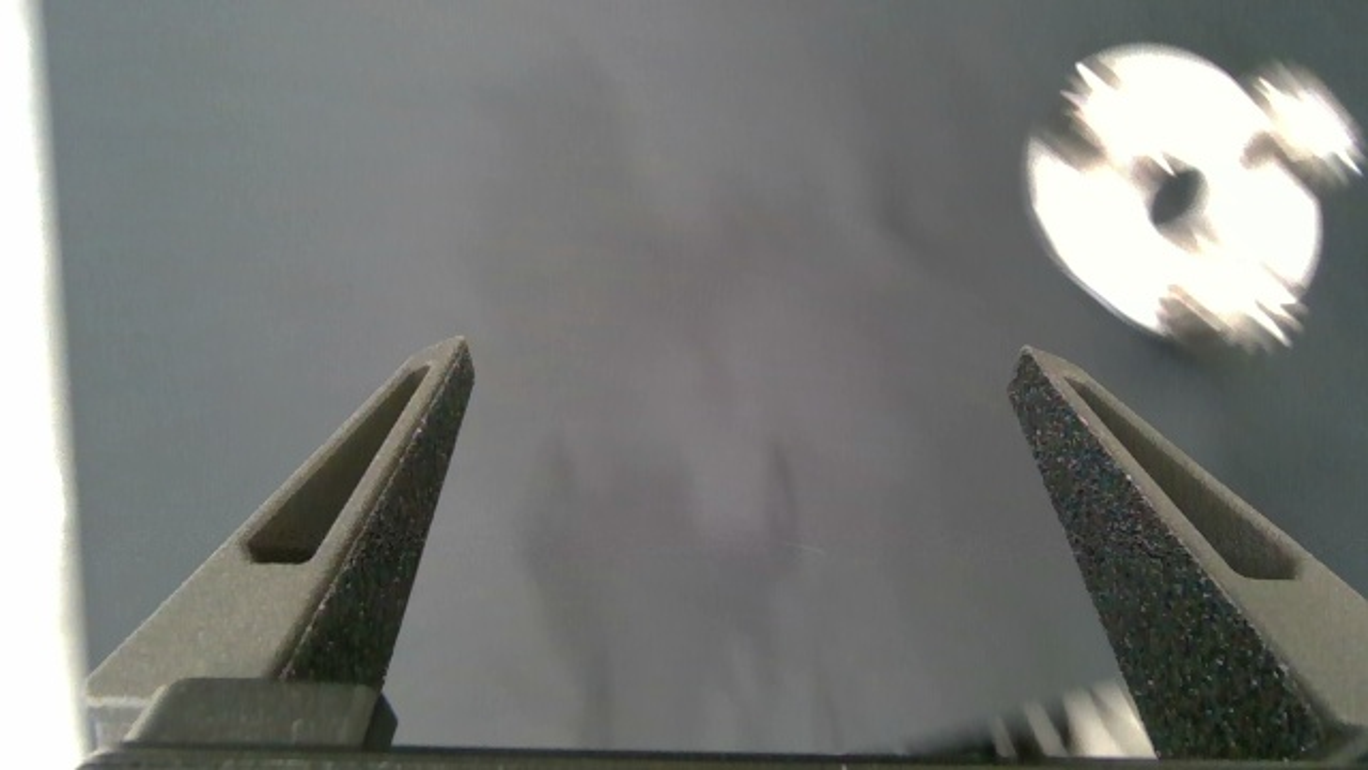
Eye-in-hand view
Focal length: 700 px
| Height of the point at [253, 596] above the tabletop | 26.7 cm |
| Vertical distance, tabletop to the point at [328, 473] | 25.0 cm |
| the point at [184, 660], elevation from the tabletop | 27.3 cm |
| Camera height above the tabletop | 34.3 cm |
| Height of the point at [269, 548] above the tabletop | 25.9 cm |
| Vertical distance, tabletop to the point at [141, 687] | 27.6 cm |
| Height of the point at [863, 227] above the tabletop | 0.0 cm |
